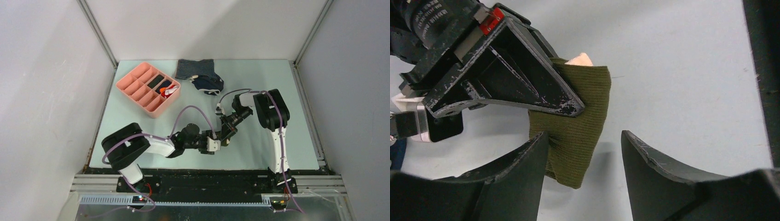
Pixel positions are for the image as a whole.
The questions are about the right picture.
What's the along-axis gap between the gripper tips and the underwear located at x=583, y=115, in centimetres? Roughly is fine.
~1 centimetre
